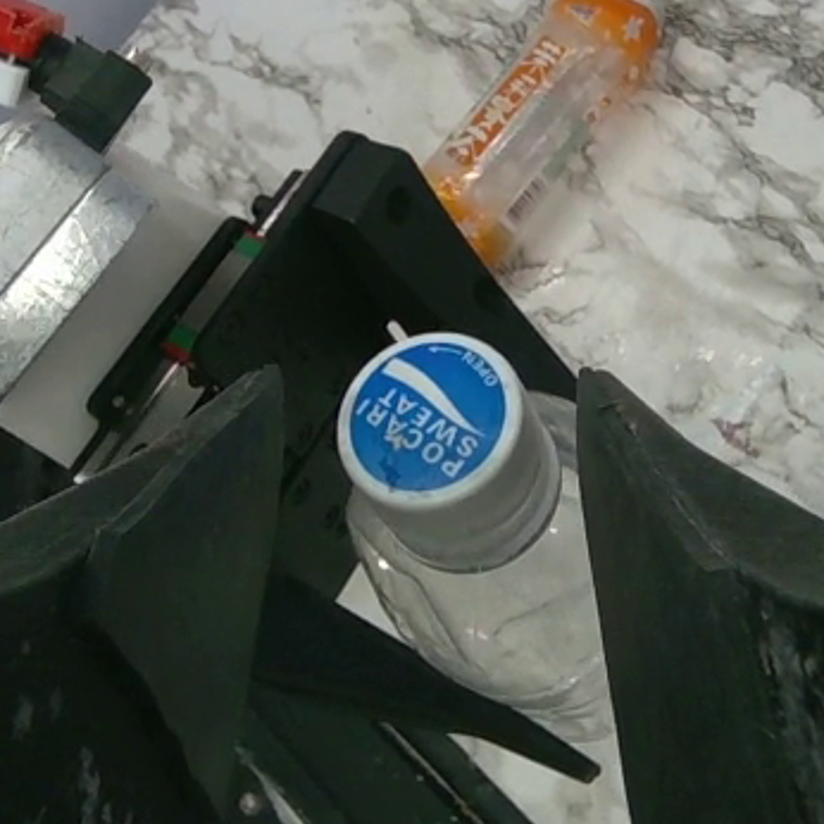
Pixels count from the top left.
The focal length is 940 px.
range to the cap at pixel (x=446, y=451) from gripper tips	0.6in
